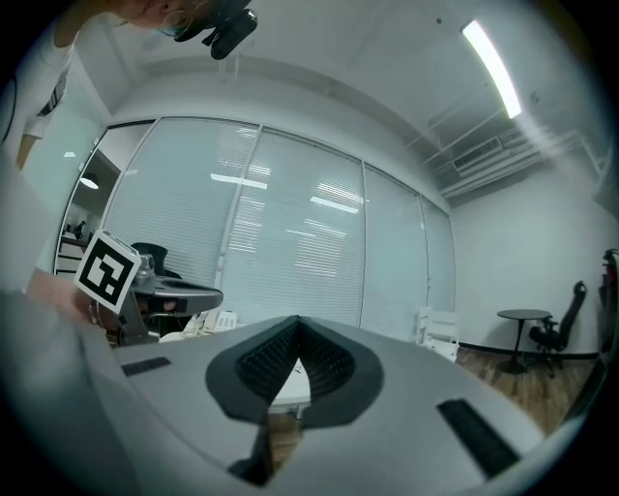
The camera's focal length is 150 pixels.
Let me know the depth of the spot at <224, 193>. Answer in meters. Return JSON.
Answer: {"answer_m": 0.892}
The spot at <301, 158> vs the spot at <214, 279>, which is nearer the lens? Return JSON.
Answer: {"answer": "spot at <214, 279>"}
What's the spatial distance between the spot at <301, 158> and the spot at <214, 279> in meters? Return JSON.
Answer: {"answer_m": 1.139}
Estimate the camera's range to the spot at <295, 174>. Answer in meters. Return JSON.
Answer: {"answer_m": 1.089}
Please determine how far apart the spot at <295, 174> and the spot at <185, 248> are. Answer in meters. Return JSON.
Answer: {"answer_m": 0.949}
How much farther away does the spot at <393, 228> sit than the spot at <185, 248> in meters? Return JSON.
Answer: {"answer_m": 0.563}
